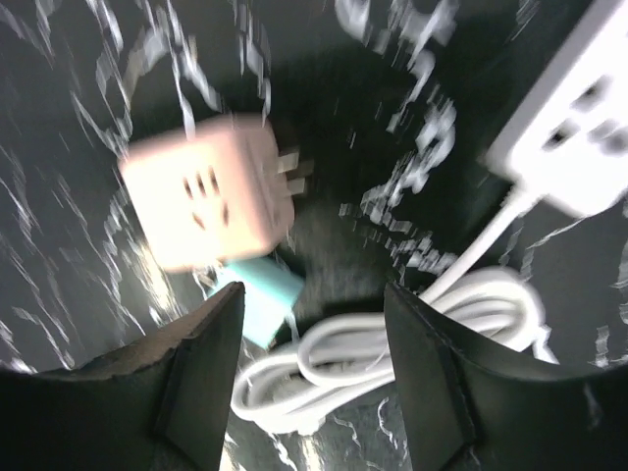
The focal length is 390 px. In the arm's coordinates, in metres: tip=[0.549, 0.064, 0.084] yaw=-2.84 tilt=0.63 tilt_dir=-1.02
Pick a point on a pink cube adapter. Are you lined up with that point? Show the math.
Pink cube adapter: at (211, 191)
Where the gripper would land, going straight down: (337, 241)
Error right in the picture: about -0.044 m
Error up in the picture: about 0.036 m
Picture right, in the arm's axes = (cos(yaw), sin(yaw)) = (cos(-2.84), sin(-2.84)) = (-0.955, -0.297)
Picture up, in the arm's axes = (-sin(yaw), cos(yaw)) = (0.297, -0.955)
Move = error right * picture right + error up * picture up = -0.044 * (-0.955, -0.297) + 0.036 * (0.297, -0.955) = (0.053, -0.021) m
Goal = tip + move = (0.549, 0.064) + (0.053, -0.021) = (0.602, 0.043) m
Length of the move = sqrt(0.053^2 + (-0.021)^2) = 0.057 m
Lined up (within 0.02 m)? 0.057 >= 0.02, so no
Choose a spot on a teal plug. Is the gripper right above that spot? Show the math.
Teal plug: at (260, 299)
Where the gripper would land, going straight down: (337, 241)
Error right in the picture: about -0.037 m
Error up in the picture: about -0.027 m
Picture right, in the arm's axes = (cos(yaw), sin(yaw)) = (cos(-2.84), sin(-2.84)) = (-0.955, -0.297)
Picture up, in the arm's axes = (-sin(yaw), cos(yaw)) = (0.297, -0.955)
Move = error right * picture right + error up * picture up = -0.037 * (-0.955, -0.297) + (-0.027) * (0.297, -0.955) = (0.027, 0.037) m
Goal = tip + move = (0.549, 0.064) + (0.027, 0.037) = (0.576, 0.101) m
Length of the move = sqrt(0.027^2 + 0.037^2) = 0.046 m
Lined up (within 0.02 m)? 0.046 >= 0.02, so no
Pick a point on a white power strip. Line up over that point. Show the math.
White power strip: at (569, 147)
Where the gripper would land, going straight down: (337, 241)
Error right in the picture: about 0.100 m
Error up in the picture: about 0.053 m
Picture right, in the arm's axes = (cos(yaw), sin(yaw)) = (cos(-2.84), sin(-2.84)) = (-0.955, -0.297)
Picture up, in the arm's axes = (-sin(yaw), cos(yaw)) = (0.297, -0.955)
Move = error right * picture right + error up * picture up = 0.100 * (-0.955, -0.297) + 0.053 * (0.297, -0.955) = (-0.080, -0.080) m
Goal = tip + move = (0.549, 0.064) + (-0.080, -0.080) = (0.469, -0.016) m
Length of the move = sqrt((-0.080)^2 + (-0.080)^2) = 0.113 m
Lined up before moving (within 0.02 m)? 0.113 >= 0.02, so no
